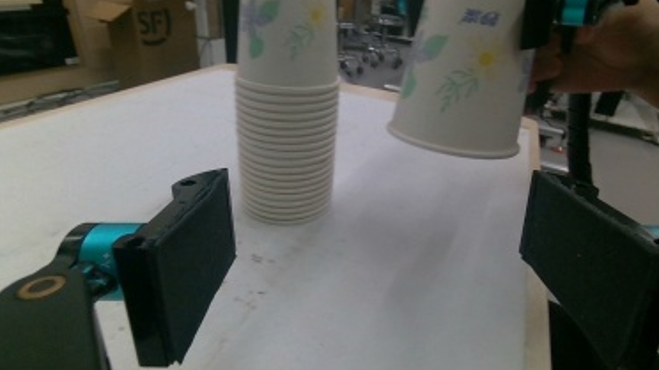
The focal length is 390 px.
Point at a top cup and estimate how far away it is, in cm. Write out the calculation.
Pixel: (287, 7)
Endpoints: (241, 30), (335, 30)
Span in the image = 335 - 241 = 94 px
Real span ≈ 5.7 cm
Distance from the camera = focal length · real span / span in the image = 390 · 5.7 / 94 = 23.6 cm
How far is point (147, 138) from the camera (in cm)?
39.5
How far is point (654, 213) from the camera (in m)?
1.60
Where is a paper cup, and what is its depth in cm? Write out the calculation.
Pixel: (459, 107)
Endpoints: (411, 52), (530, 70)
Span in the image = √((530 - 411)² + (70 - 52)²) = 120 px
Real span ≈ 5.6 cm
Distance from the camera = focal length · real span / span in the image = 390 · 5.6 / 120 = 18.2 cm
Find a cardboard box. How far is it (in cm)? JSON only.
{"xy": [149, 23], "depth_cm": 224.1}
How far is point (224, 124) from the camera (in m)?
0.44
